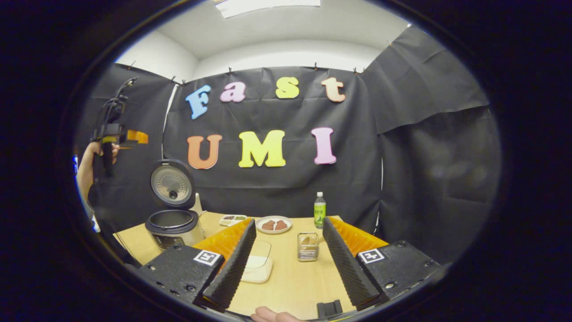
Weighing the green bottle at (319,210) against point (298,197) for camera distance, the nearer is the green bottle at (319,210).
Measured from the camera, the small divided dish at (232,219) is 784 millimetres away.
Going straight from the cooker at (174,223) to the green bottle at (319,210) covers 670 millimetres.
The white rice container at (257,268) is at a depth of 350 millimetres.
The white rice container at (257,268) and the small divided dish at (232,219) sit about 495 millimetres from each other.
